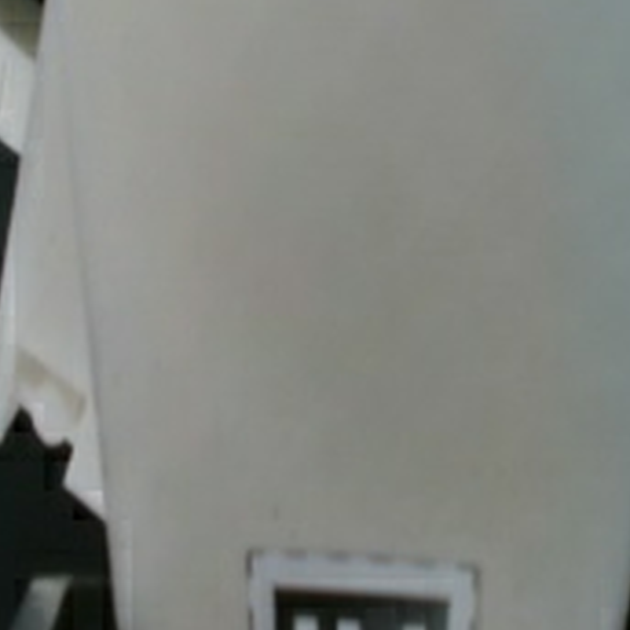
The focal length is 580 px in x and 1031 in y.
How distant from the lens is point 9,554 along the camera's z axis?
27.9 centimetres

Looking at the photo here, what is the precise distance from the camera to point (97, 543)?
27.4cm

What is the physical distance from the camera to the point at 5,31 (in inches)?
7.88

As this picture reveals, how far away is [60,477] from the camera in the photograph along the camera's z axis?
0.875 ft
